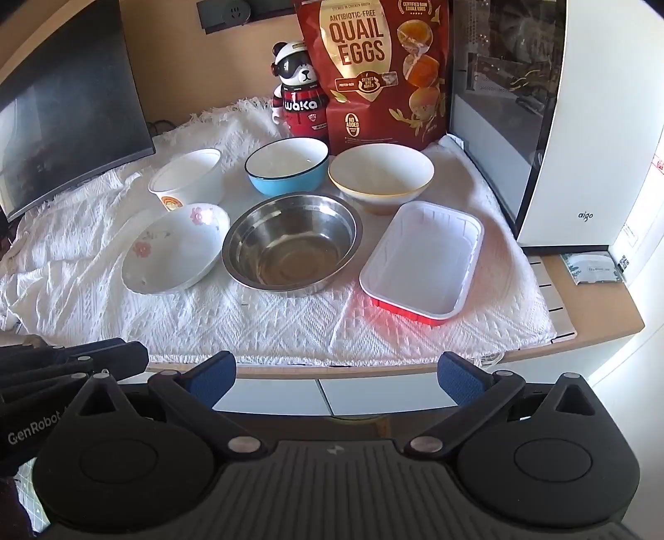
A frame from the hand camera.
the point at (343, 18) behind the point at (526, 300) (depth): 0.05 m.
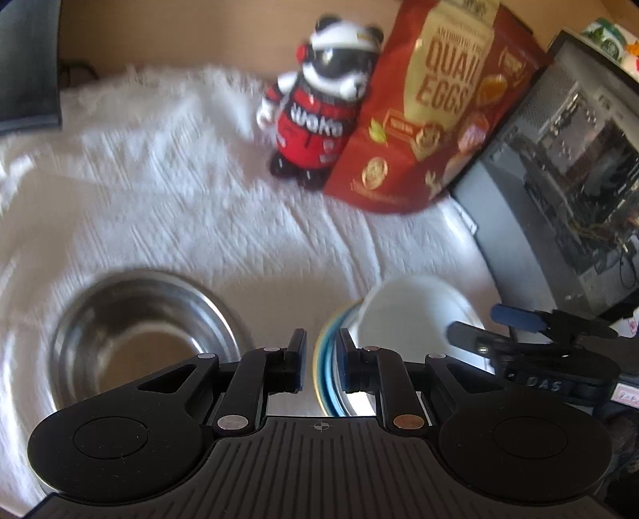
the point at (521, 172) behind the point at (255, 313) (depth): 0.17 m.
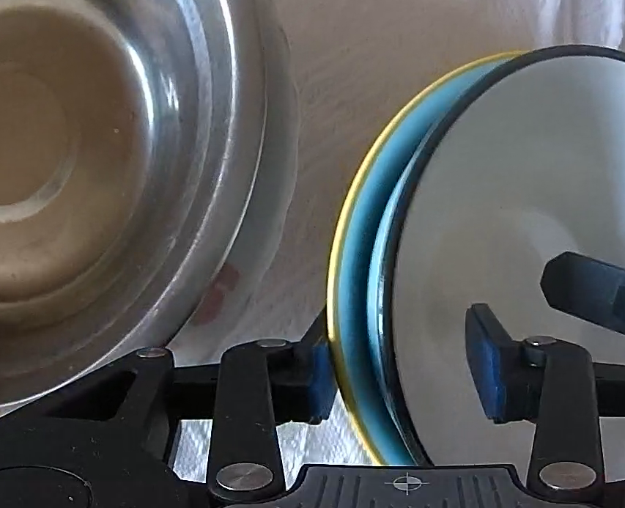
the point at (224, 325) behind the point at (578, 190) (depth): 0.03 m.
